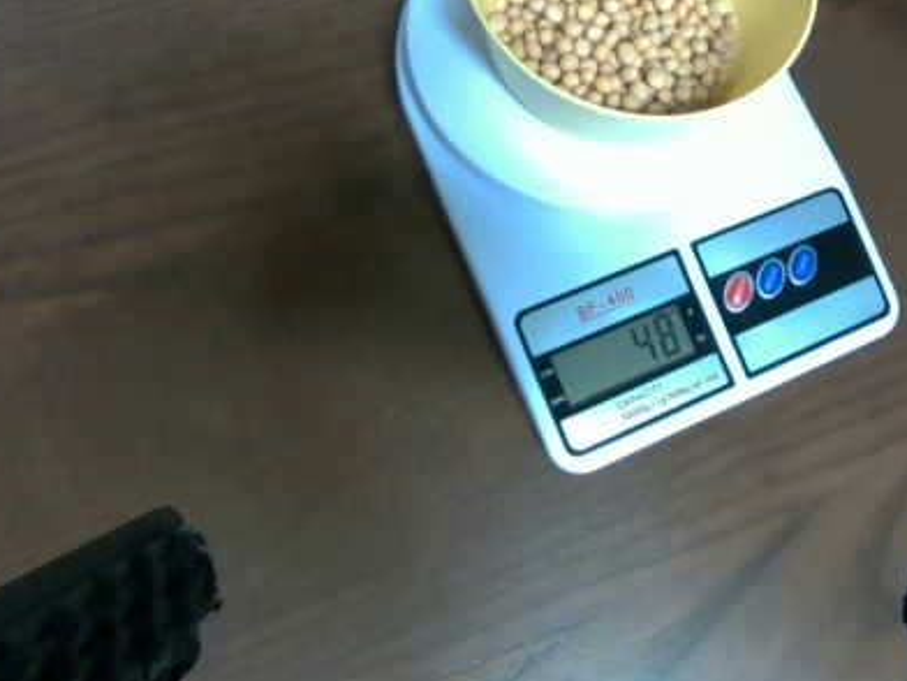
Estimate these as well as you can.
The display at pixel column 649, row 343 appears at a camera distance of 0.278 m.
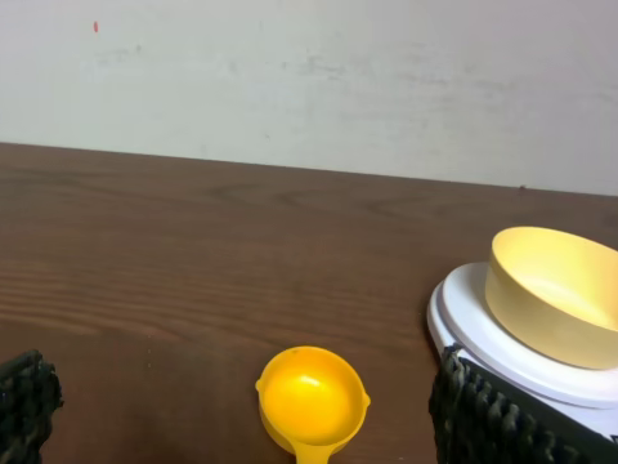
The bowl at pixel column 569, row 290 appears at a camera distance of 0.335 m.
